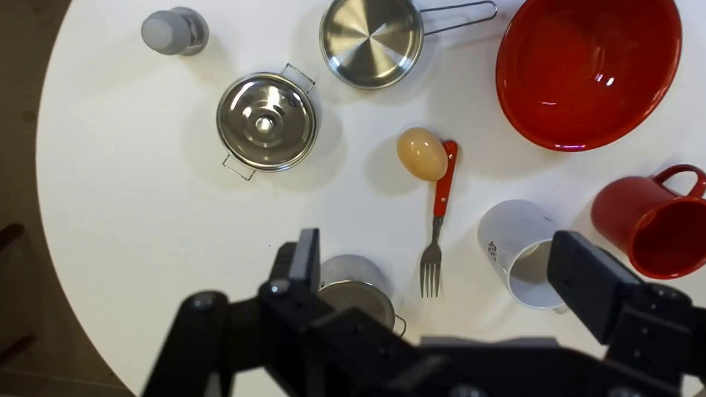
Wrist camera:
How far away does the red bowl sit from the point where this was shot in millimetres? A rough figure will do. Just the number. 429
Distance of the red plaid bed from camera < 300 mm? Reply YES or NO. not found
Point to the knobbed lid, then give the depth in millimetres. <265, 123>, 422 mm
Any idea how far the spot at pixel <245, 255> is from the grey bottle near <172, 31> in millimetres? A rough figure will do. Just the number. 259
